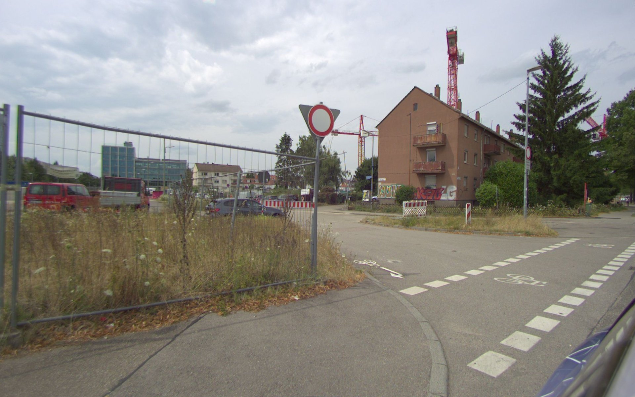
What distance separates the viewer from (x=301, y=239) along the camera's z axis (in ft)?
24.5

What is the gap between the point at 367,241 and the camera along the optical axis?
11.3 m

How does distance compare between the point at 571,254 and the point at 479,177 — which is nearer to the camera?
the point at 571,254

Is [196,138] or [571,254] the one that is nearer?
[196,138]

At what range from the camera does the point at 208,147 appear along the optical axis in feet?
12.8

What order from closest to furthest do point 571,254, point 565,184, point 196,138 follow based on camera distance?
1. point 196,138
2. point 571,254
3. point 565,184

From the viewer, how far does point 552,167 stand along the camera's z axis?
118ft

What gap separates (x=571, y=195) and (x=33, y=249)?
145 feet

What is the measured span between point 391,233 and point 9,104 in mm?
12954

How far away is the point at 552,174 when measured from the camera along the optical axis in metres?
35.4

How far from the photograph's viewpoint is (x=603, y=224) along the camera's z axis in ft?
52.8

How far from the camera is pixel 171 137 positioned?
365 centimetres

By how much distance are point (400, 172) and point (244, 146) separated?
35.1 metres

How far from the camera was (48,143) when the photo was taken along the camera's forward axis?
9.62ft

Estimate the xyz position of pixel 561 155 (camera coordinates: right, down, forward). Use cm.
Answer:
(2752, -419, 3640)

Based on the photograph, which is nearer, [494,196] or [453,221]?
[453,221]

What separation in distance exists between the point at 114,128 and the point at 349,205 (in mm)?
31538

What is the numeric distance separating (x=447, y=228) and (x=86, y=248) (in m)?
14.2

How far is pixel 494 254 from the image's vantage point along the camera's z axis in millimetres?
8755

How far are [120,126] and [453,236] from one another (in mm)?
12294

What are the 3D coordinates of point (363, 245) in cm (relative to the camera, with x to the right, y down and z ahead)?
(160, 154, 1038)

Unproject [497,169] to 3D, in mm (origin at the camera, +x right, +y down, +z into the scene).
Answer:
(19375, -2576, 34440)

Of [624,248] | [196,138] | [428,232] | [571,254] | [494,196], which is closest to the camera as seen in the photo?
[196,138]
